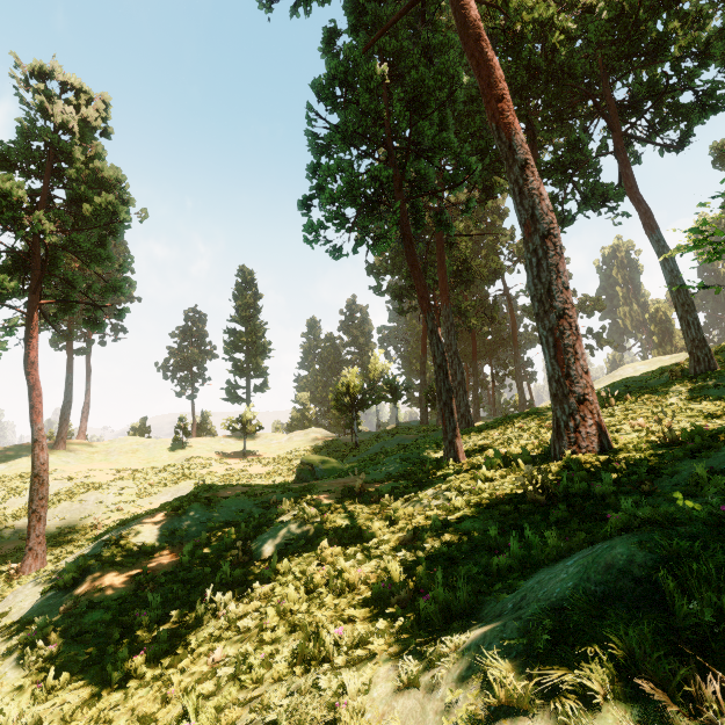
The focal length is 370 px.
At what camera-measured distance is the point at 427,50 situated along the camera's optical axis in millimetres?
16668

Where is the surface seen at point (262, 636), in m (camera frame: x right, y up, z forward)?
(-1.69, -4.66, 6.30)

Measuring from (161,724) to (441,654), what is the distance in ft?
14.9

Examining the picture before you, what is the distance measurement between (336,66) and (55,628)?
18.6 meters

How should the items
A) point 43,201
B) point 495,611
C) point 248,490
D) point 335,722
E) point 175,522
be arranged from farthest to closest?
point 43,201, point 248,490, point 175,522, point 495,611, point 335,722

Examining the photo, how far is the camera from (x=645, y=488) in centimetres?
650

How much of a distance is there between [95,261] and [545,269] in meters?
20.8

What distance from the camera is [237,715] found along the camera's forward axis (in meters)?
4.14

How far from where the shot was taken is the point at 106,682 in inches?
250

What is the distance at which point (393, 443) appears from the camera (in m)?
27.6

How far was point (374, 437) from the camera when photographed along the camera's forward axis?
1464 inches

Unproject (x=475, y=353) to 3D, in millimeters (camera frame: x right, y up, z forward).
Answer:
(14110, 1134, 46368)

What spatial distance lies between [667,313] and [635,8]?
67.3m

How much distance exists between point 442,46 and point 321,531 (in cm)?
1999

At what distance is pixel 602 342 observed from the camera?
181 ft

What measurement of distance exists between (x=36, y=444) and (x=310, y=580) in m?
15.0

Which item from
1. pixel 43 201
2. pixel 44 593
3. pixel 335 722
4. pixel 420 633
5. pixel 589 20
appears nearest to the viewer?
pixel 335 722

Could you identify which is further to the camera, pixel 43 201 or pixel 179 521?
pixel 43 201

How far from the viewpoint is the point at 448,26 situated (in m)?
27.0

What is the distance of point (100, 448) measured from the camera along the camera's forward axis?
39541mm

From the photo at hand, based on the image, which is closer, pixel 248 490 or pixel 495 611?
pixel 495 611

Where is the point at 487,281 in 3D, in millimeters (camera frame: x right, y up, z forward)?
(15041, 9702, 44440)

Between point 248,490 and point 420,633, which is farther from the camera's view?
point 248,490
